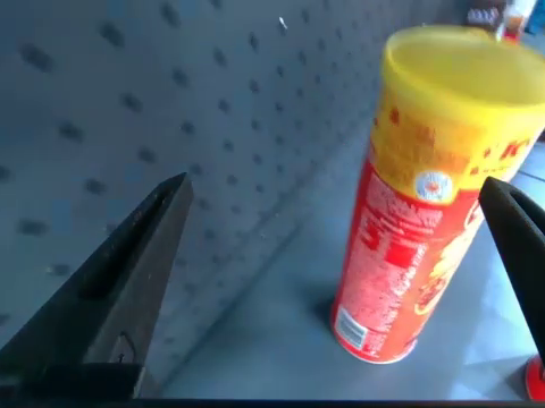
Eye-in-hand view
In this picture, how far from the camera is the spot at pixel (266,334)?
=> Its depth is about 255 millimetres.
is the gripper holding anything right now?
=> doesn't look like it, its jaws are open
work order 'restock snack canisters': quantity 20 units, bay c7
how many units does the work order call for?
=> 20 units
In this picture, how far from the camera is the spot at pixel (447,370)?
=> 238 millimetres from the camera.
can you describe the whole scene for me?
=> a tall red canister with a yellow lid stands on a smooth grey surface, next to a grey panel dotted with rows of small holes. the dark jaws of a gripper come in from the left and right edges. a few other items are partly visible at the top right, and a bit of something red shows at the bottom right.
Estimate depth: the spot at pixel (248,343).
=> Close to 251 millimetres.
Say the depth of the spot at (432,215).
=> Maybe 138 millimetres.
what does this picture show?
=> a red and yellow canister with a yellow lid on a grey surface beside a perforated panel, seen between the open jaws of a gripper.
